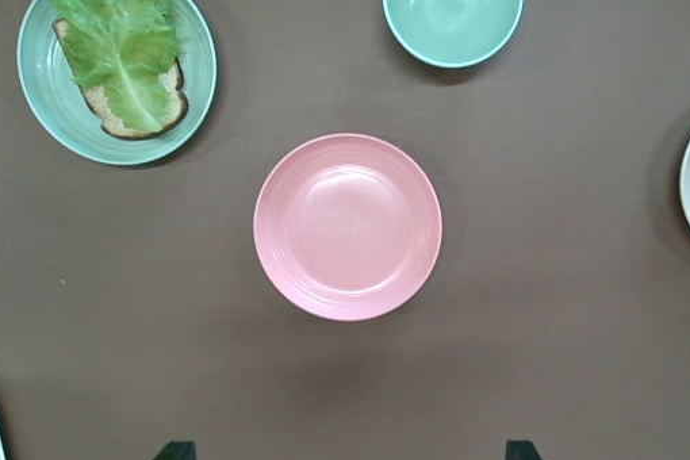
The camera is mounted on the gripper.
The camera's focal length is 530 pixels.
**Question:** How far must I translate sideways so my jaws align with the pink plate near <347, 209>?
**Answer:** left by 0.03 m

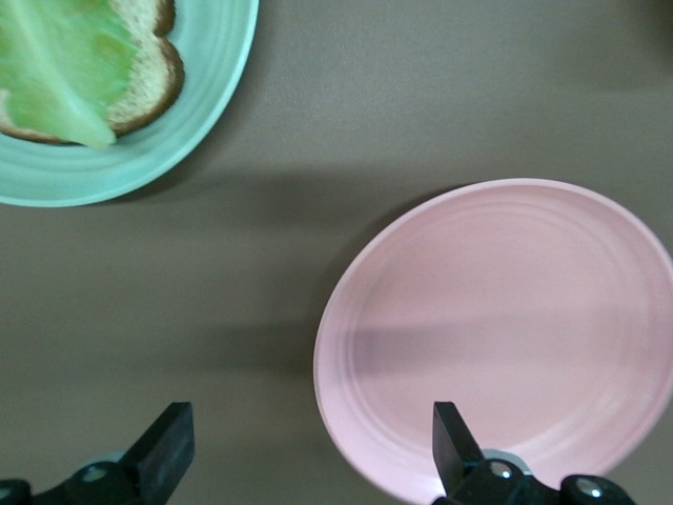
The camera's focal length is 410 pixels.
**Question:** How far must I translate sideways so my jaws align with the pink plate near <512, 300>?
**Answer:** right by 0.11 m

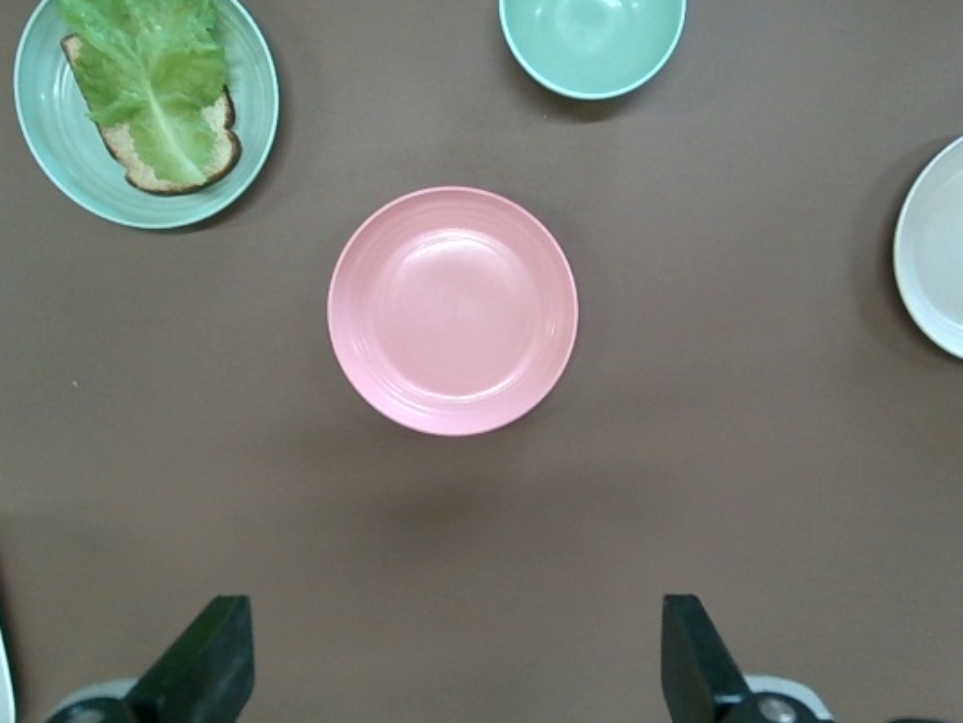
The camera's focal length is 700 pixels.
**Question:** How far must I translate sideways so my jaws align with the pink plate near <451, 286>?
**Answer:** left by 0.03 m

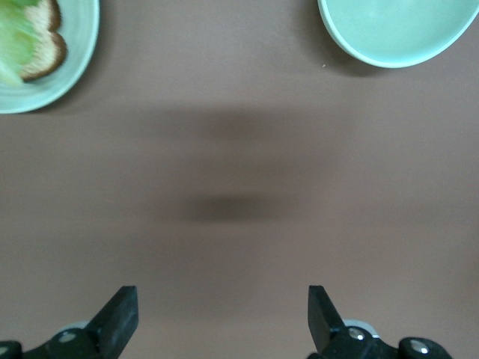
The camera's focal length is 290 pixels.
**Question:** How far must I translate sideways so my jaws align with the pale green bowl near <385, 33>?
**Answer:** right by 0.14 m

